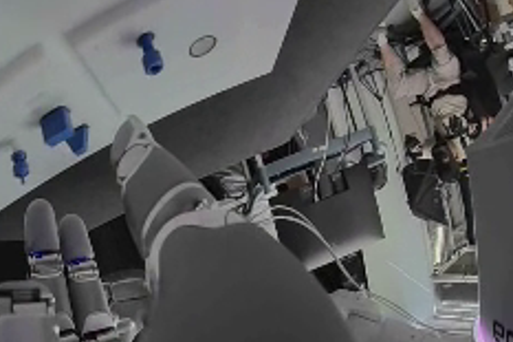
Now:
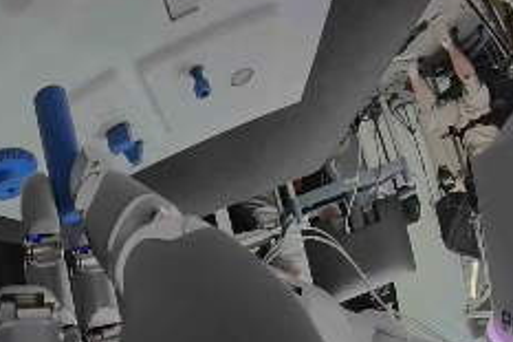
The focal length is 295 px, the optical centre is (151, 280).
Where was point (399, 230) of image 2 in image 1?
[367, 198]
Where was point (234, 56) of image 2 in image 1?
[192, 20]
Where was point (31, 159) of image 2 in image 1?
out of view
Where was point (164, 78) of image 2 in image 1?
[104, 50]
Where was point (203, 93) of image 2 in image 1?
[155, 68]
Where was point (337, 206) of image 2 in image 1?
[305, 174]
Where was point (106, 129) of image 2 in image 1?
[39, 116]
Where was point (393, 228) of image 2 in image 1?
[361, 196]
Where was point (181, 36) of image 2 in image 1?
out of view
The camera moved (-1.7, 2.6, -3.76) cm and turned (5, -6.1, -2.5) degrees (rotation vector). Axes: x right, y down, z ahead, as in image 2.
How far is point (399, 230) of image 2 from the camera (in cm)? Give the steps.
Match in image 1: (367, 198)
Lens distortion: too large to triangulate
Estimated depth ~ 117.3 cm
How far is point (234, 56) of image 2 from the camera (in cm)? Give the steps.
Match in image 1: (192, 20)
Lens distortion: too large to triangulate
Estimated depth ~ 20.2 cm
